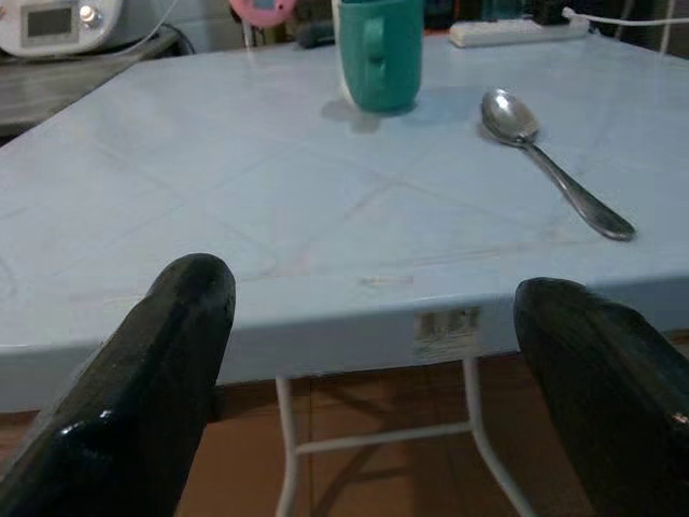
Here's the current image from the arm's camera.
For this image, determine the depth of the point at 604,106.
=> About 0.377m
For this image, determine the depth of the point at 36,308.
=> About 0.211m
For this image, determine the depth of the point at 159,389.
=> About 0.063m
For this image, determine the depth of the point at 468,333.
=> About 0.205m
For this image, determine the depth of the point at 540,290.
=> About 0.091m
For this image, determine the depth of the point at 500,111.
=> About 0.335m
